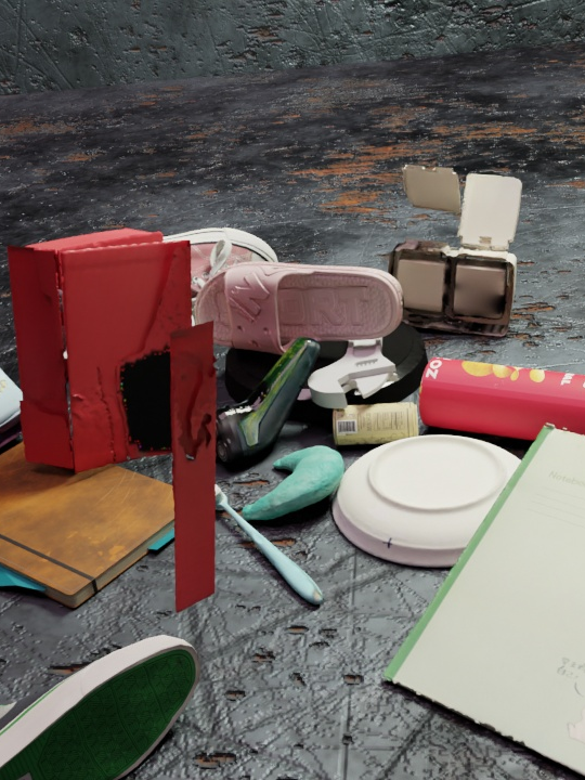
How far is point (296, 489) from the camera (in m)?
0.870
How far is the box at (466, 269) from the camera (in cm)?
113.4
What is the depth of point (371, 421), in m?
0.934
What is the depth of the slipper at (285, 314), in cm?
103.9
